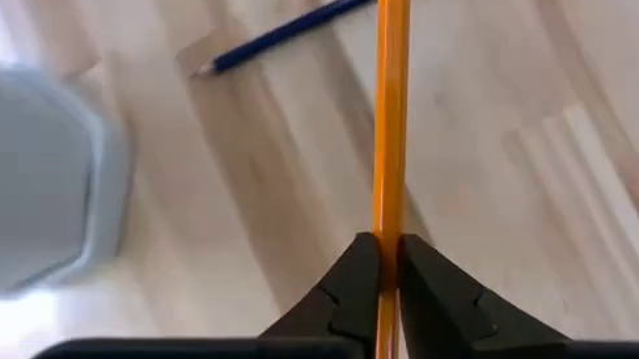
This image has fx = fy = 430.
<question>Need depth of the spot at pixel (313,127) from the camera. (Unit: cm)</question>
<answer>22.3 centimeters</answer>
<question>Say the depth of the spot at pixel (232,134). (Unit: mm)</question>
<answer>236 millimeters</answer>
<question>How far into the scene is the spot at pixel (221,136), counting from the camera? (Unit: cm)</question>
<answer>23.7 centimeters</answer>
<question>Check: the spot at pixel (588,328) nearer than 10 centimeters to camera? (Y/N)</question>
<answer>N</answer>
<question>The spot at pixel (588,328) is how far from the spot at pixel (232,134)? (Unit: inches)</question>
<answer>8.0 inches</answer>
